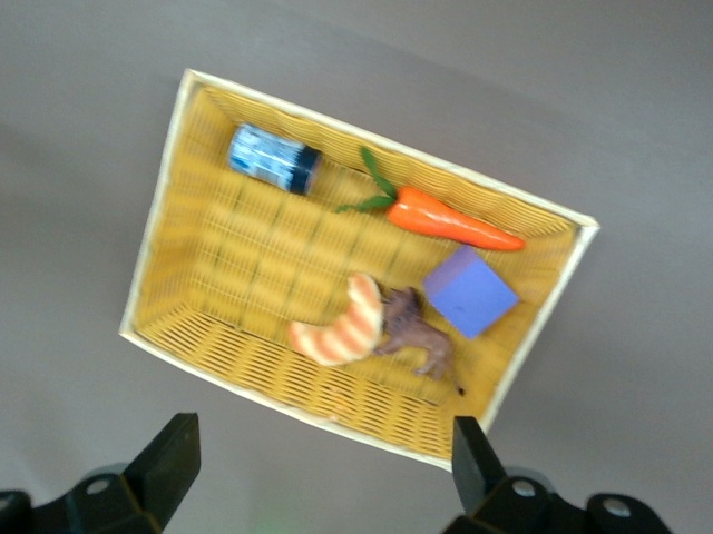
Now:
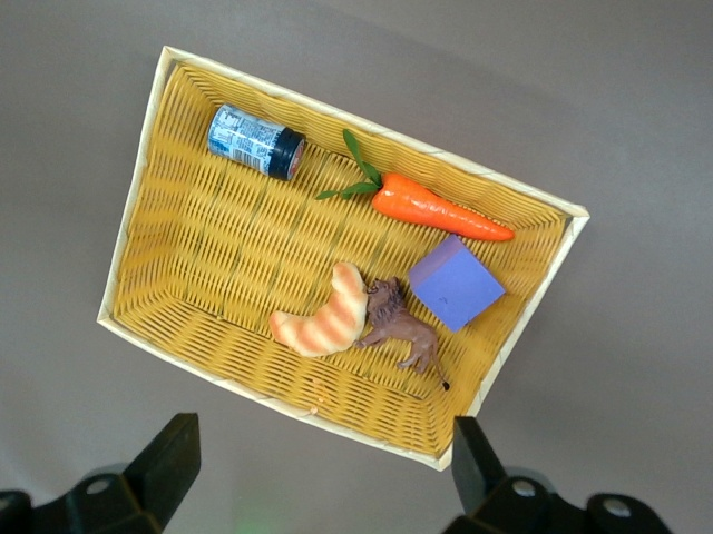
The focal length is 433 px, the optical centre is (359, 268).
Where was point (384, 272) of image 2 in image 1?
[400, 282]
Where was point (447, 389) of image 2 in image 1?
[462, 395]
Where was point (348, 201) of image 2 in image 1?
[363, 214]
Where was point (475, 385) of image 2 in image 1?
[489, 390]
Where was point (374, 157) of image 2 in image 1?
[390, 172]
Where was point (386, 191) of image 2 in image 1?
[401, 204]
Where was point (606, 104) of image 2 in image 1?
[611, 117]
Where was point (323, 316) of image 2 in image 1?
[341, 326]
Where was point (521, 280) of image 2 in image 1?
[534, 289]
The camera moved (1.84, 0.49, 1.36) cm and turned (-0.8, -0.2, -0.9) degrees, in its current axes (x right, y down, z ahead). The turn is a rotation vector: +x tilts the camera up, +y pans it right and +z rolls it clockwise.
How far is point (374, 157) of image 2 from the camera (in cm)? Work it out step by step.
Match in image 1: (390, 172)
Lens distortion: small
Without the rotation = (390, 172) rotated by (0.8, 0.2, 0.9) degrees = (393, 166)
Parallax in x = 393 − 374 = 19 px
Pixels from centre = 393 − 359 = 34 px
Depth = (focal length × move right − pixels from centre × move ahead) / parallax = (433 × 1.84 − 34 × 1.36) / 19 = (796.72 − 46.24) / 19 = 750.48 / 19 = 39.5 cm
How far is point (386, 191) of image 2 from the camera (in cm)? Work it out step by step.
Match in image 1: (401, 204)
Lens distortion: small
Without the rotation = (401, 204) rotated by (0.8, 0.2, 0.9) degrees = (404, 198)
Parallax in x = 404 − 386 = 18 px
Pixels from centre = 404 − 359 = 45 px
Depth = (focal length × move right − pixels from centre × move ahead) / parallax = (433 × 1.84 − 45 × 1.36) / 18 = (796.72 − 61.2) / 18 = 735.52 / 18 = 40.9 cm
